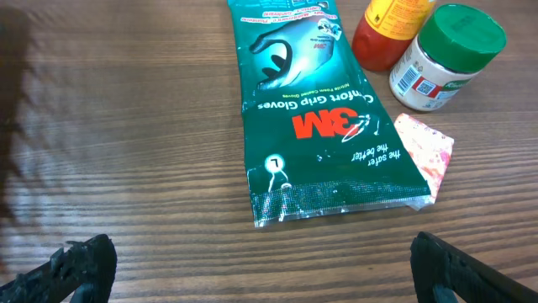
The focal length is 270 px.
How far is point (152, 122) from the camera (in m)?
0.254
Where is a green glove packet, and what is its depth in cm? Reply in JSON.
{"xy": [329, 165], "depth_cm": 22.0}
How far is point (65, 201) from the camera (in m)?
0.212
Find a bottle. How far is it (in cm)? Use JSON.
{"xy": [460, 40], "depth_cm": 23.0}
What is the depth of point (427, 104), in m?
0.285
